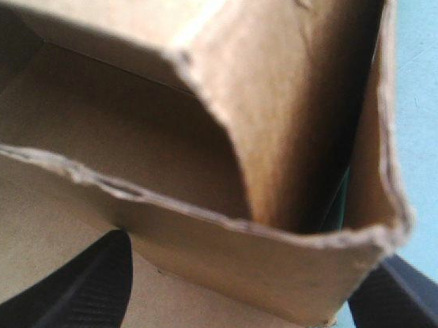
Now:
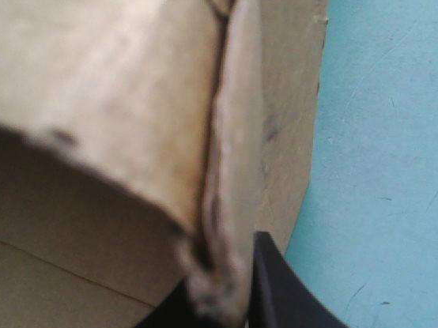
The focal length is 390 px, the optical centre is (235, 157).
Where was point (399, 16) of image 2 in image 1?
[432, 23]
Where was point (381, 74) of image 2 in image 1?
[408, 75]
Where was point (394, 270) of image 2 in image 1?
[397, 253]
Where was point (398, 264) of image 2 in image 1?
[402, 248]
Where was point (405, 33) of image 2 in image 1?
[435, 39]
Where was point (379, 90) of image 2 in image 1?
[404, 90]
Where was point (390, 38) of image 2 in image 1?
[421, 42]
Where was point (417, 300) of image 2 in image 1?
hidden
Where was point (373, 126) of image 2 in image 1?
[394, 122]
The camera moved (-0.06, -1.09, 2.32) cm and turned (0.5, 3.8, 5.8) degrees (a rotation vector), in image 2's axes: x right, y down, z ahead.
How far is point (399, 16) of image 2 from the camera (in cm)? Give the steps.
Same point in image 1: (432, 23)
Lens distortion: small
With the camera's turn undone = (432, 23) rotated by (-0.5, -3.8, -5.8) degrees = (386, 13)
Disparity in x = 386 - 399 = -13 px
Pixels from centre = 386 - 235 = 151 px
Depth = (focal length · move right - pixels from centre · move ahead) / disparity = (390 · (-0.06) - 151 · 2.32) / (-13) = (-23.4 - 350.32) / (-13) = -373.72 / (-13) = 28.7 cm
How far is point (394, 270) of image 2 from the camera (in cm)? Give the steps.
Same point in image 1: (397, 253)
Lens distortion: small
With the camera's turn undone = (397, 253) rotated by (-0.5, -3.8, -5.8) degrees = (376, 239)
Disparity in y = 239 - 270 = -31 px
Pixels from centre = 239 - 157 = 82 px
Depth = (focal length · move down - pixels from centre · move ahead) / disparity = (390 · (-1.09) - 82 · 2.32) / (-31) = (-425.1 - 190.24) / (-31) = -615.34 / (-31) = 19.8 cm
